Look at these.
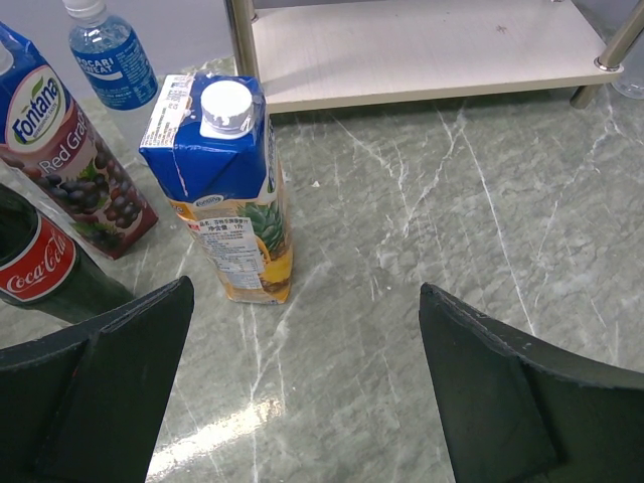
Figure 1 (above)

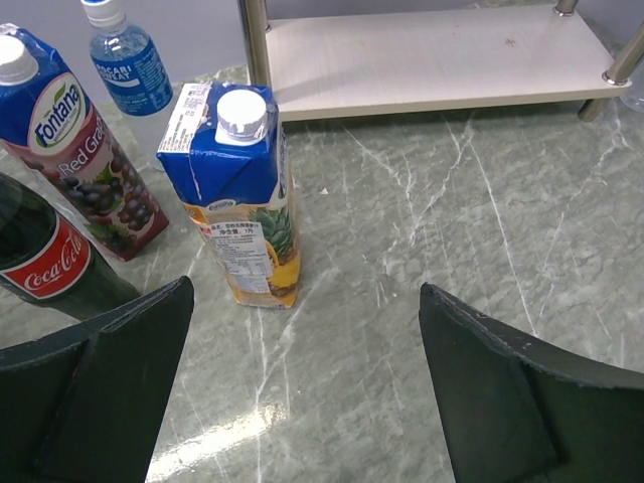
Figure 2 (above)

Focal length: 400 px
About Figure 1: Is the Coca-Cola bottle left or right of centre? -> left
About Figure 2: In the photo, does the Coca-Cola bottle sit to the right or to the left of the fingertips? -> left
